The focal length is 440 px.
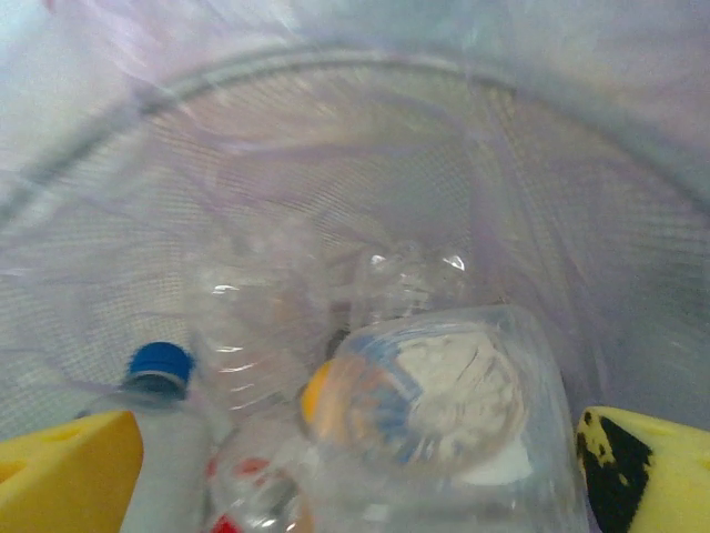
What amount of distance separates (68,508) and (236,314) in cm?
13.8

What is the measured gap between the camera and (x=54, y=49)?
14.1 cm

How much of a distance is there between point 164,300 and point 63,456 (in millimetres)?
138

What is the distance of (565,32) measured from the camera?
9.4cm

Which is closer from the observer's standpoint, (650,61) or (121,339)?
(650,61)

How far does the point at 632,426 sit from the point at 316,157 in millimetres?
136

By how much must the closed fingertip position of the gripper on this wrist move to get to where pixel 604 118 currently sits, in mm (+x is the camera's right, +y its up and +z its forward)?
(59, 71, 10)

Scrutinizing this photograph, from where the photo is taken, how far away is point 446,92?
0.13 m

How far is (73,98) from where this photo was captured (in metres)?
0.14

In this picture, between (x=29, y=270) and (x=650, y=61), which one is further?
(x=29, y=270)

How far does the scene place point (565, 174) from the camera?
0.12 meters

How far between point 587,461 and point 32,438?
0.351 feet

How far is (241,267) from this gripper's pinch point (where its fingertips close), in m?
0.13

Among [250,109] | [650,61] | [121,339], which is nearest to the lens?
[650,61]

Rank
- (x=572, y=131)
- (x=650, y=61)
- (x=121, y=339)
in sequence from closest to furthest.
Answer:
(x=650, y=61), (x=572, y=131), (x=121, y=339)

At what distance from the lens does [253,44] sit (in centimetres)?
13.5

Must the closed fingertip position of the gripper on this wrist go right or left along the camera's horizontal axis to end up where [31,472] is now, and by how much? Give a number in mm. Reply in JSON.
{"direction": "left", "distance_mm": 50}

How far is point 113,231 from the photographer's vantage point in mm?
170

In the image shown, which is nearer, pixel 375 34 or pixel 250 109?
pixel 375 34

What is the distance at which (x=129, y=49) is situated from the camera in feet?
0.46

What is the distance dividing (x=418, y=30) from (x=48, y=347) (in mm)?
179

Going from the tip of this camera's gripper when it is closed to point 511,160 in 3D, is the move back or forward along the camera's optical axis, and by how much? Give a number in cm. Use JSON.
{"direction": "forward", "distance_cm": 4.2}

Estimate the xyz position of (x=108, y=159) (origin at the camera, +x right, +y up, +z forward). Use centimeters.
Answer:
(-8.5, 3.8, 15.2)

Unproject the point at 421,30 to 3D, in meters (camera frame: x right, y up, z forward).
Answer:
(0.019, 0.063, 0.116)

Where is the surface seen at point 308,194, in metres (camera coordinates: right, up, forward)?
(-0.018, 0.033, 0.197)

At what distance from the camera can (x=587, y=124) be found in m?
0.11

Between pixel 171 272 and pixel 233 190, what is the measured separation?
0.05m
